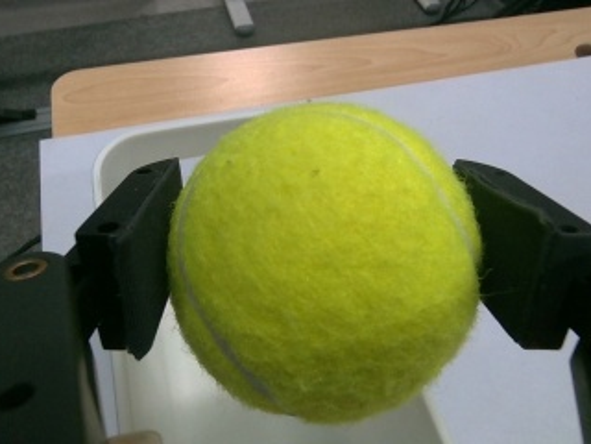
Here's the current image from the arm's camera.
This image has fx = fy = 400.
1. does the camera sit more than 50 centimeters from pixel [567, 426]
no
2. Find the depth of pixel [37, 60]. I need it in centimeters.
130.8 centimeters
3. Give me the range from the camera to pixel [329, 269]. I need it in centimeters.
7.1 centimeters
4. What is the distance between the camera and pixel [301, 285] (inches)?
2.8 inches
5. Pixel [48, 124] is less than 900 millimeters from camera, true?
no
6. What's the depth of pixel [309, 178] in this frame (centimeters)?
7.5 centimeters
